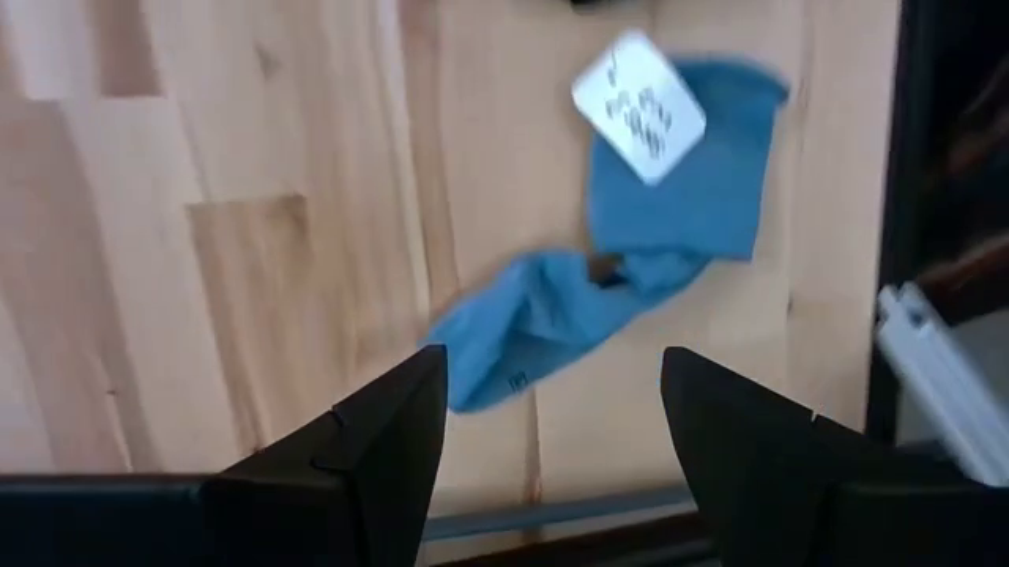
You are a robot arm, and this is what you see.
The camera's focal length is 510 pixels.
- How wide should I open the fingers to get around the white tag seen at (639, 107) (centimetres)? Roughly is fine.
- The width of the white tag seen at (639, 107) is 5 cm.
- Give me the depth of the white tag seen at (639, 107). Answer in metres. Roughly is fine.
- From the viewpoint of this photo, the white tag seen at (639, 107) is 0.21 m away.
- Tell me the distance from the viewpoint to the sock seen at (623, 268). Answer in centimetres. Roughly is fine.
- The sock seen at (623, 268) lies at roughly 23 cm from the camera.
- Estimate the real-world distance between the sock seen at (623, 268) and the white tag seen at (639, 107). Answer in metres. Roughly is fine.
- Straight-line distance, the sock seen at (623, 268) to the white tag seen at (639, 107): 0.07 m.
